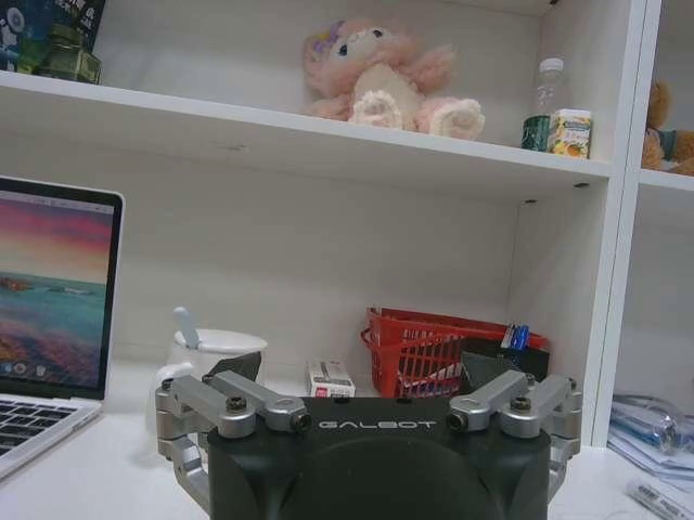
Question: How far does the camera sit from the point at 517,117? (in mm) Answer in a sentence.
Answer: The estimated depth of the point at 517,117 from the camera is 756 mm.

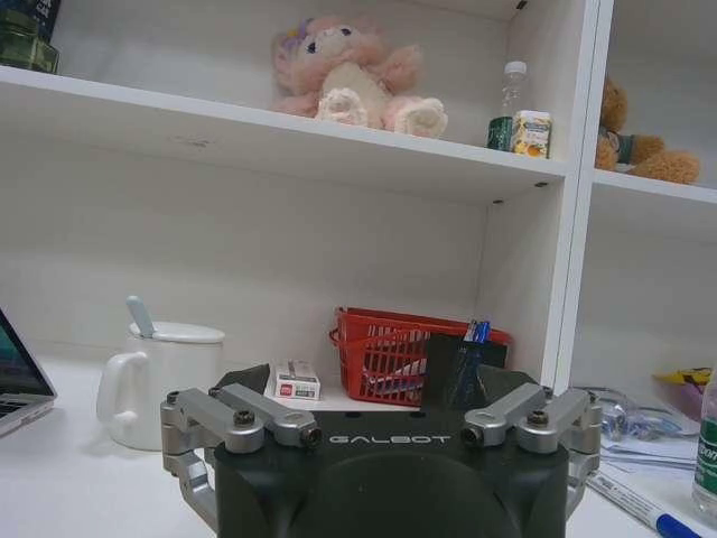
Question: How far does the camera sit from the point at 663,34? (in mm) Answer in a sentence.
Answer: The estimated depth of the point at 663,34 from the camera is 771 mm.

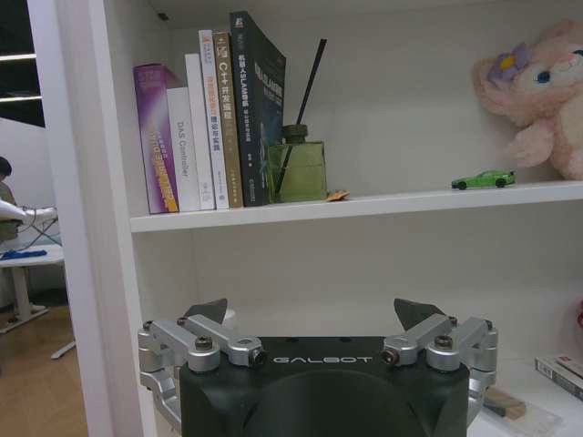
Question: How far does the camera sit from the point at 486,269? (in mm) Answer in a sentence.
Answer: The estimated depth of the point at 486,269 from the camera is 680 mm.

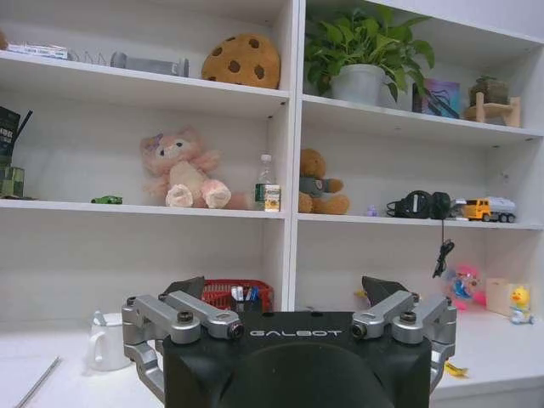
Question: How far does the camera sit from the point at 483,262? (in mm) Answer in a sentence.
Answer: The estimated depth of the point at 483,262 from the camera is 1429 mm.

